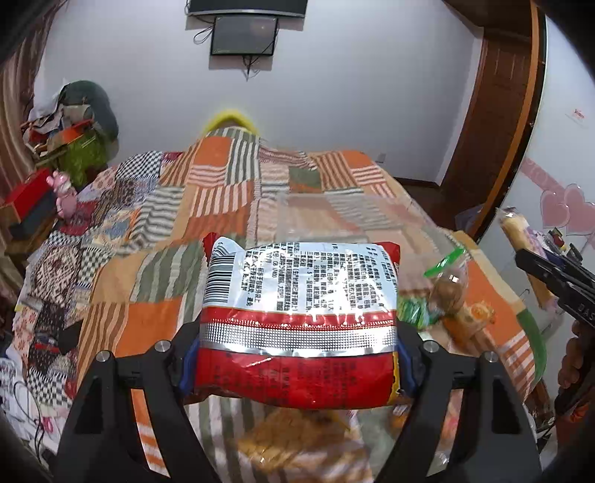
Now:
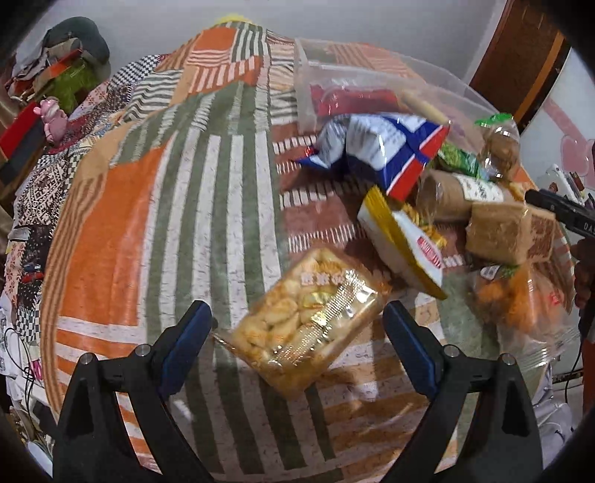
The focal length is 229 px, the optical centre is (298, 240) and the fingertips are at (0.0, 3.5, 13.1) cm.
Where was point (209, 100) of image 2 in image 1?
[209, 262]
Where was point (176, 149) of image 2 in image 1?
[188, 314]
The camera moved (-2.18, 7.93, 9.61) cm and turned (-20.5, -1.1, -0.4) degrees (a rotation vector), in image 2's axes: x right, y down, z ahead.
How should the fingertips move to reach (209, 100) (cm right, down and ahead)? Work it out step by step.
In image 1: (209, 262)
Lens distortion: too large to triangulate
Estimated depth ≈ 21.6 cm
Right of the camera ≈ -10.3 cm
Down from the camera ≈ -16.3 cm
Offset = (right, down, depth) - fingertips = (-10.3, -16.3, 21.6) - (0.0, 3.5, 13.1) = (-10.3, -19.8, 8.5) cm
Would the fingertips close on that exact spot? no
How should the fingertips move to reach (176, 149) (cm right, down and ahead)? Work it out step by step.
In image 1: (188, 314)
Lens distortion: too large to triangulate
Estimated depth ≈ 18.0 cm
Right of the camera ≈ -11.3 cm
Down from the camera ≈ -8.5 cm
Offset = (right, down, depth) - fingertips = (-11.3, -8.5, 18.0) - (0.0, 3.5, 13.1) = (-11.3, -12.0, 4.9) cm
Would the fingertips close on that exact spot? no
